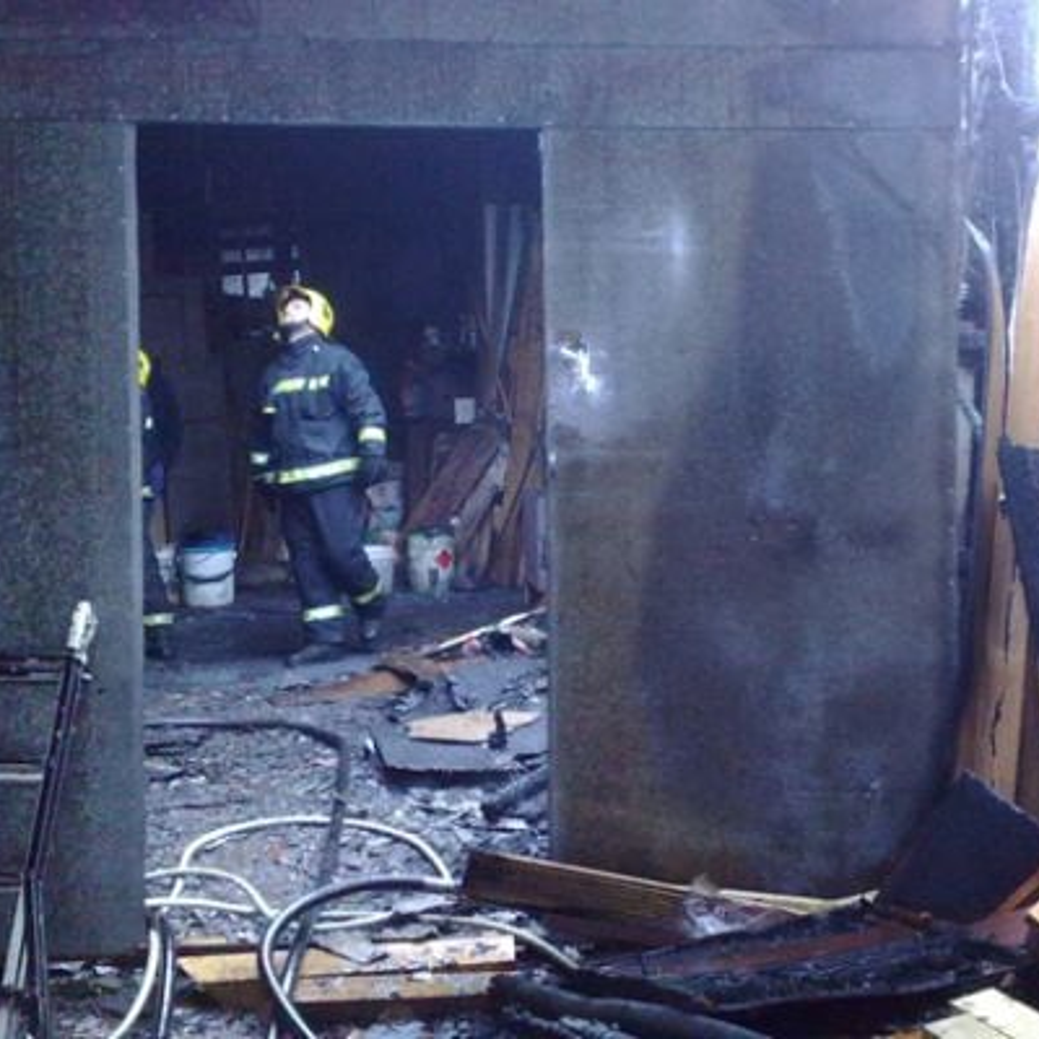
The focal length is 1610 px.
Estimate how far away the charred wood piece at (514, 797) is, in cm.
628.3
